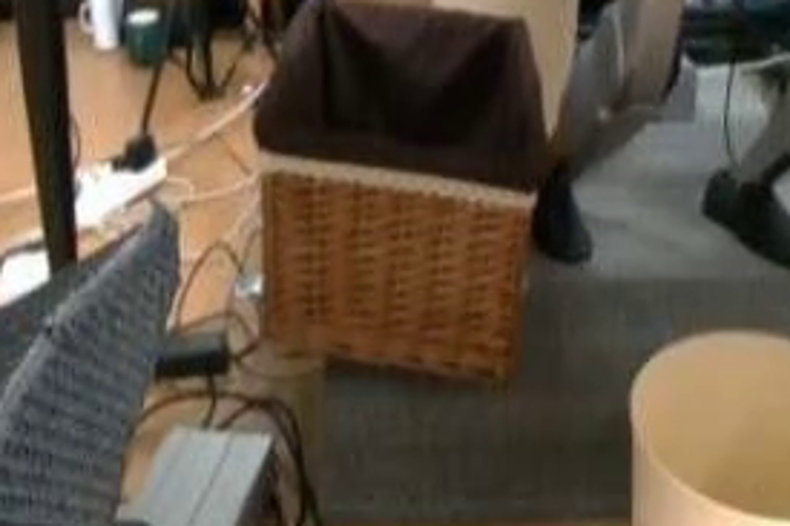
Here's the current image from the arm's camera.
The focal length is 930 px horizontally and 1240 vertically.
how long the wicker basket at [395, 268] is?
29.2 centimeters
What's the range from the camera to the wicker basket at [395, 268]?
105.3 centimeters
